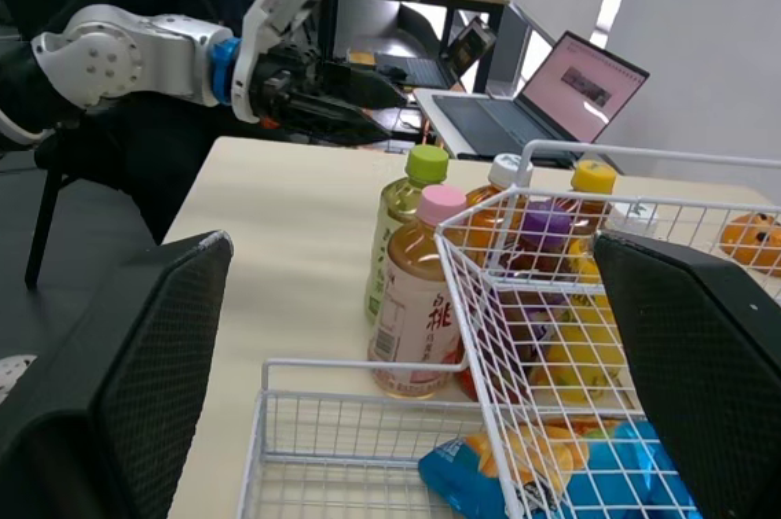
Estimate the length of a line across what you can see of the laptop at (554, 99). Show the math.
Real span ≈ 34.9 cm
Edge pixels: (467, 141), (629, 63)
Apparent span = √((629 − 467)² + (141 − 63)²) = 180 px
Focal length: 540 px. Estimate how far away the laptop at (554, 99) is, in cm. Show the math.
Depth = focal length × real span / apparent span = 540 × 34.9 / 180 = 104.7 cm
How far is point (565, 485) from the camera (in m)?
0.233
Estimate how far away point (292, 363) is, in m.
0.297
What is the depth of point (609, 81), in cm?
107.2
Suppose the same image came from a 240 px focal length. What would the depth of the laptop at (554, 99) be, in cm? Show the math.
Depth = focal length × real span / apparent span = 240 × 34.9 / 180 = 46.5 cm
